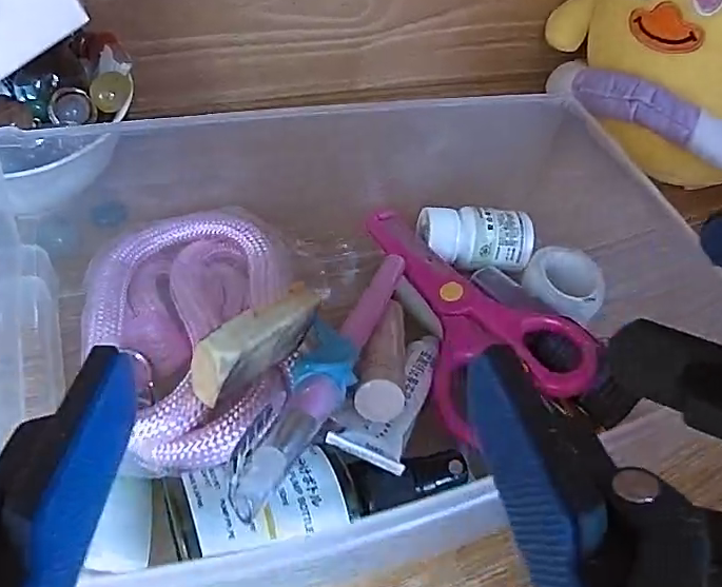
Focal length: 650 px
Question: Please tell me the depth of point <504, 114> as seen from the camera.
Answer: Approx. 277mm

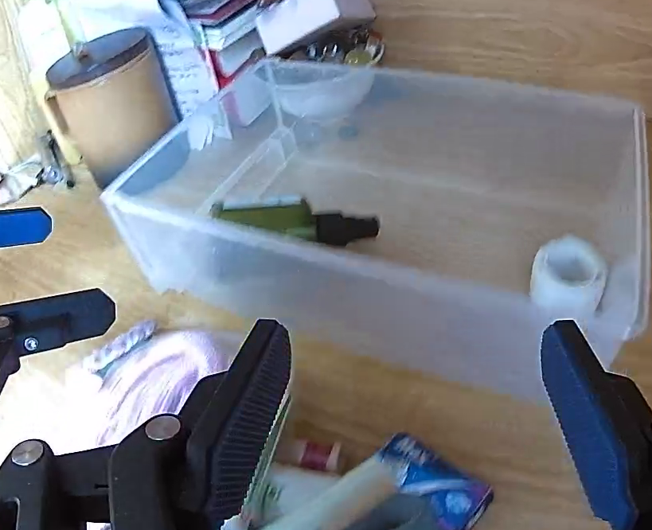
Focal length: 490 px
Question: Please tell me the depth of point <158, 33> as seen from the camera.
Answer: Approx. 348mm

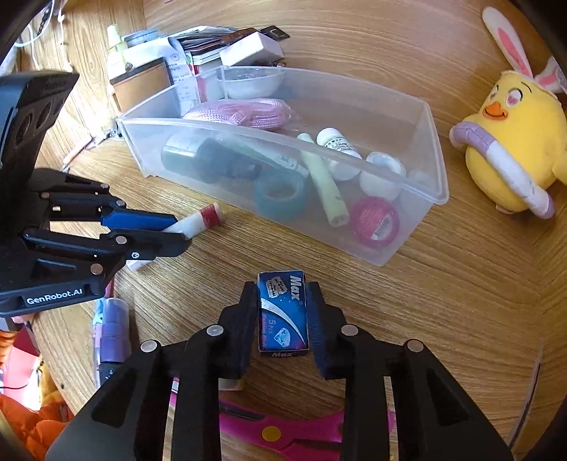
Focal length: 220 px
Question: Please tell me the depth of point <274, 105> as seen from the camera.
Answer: Approx. 218mm

